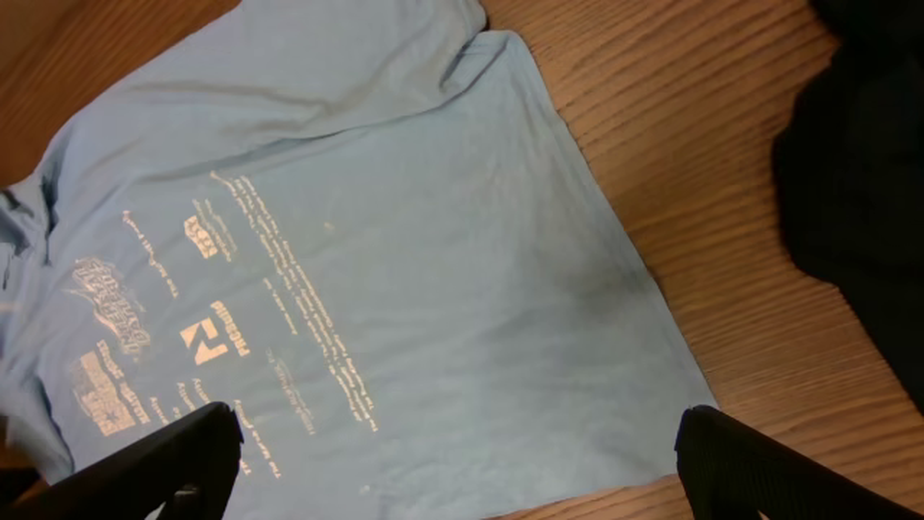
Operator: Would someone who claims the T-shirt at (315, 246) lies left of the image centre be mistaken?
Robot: no
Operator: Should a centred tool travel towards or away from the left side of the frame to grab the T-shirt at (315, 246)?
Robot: towards
